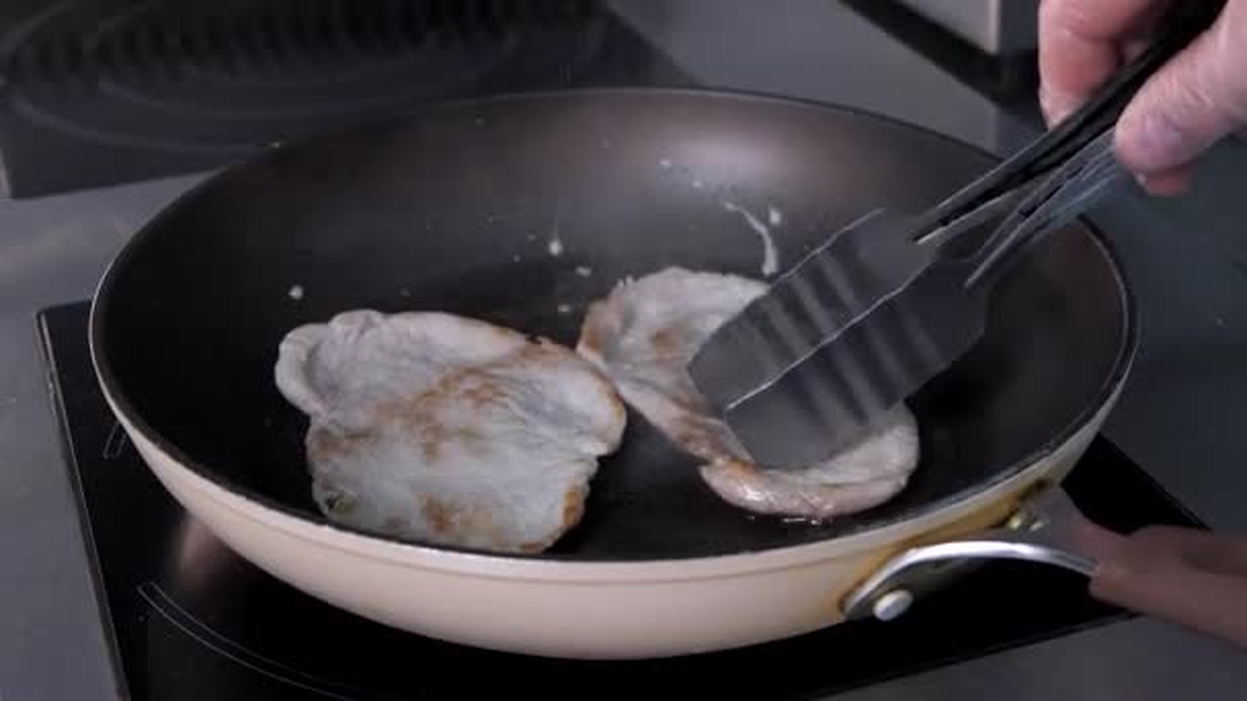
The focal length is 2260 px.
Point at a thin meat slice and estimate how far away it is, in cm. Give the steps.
Pixel: (448, 429)
Endpoints: (279, 388), (595, 462)
Span in the image = √((595 - 279)² + (462 - 388)²) = 325 px
True span ≈ 9.1 cm
Depth = focal length · true span / span in the image = 2260 · 9.1 / 325 = 63.3 cm
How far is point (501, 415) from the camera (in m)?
0.641
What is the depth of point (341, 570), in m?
0.522
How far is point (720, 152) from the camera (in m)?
0.723
